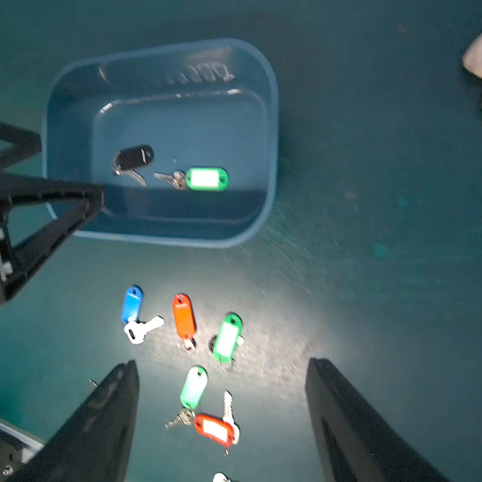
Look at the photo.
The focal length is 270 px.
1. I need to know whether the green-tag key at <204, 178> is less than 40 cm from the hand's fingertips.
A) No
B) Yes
B
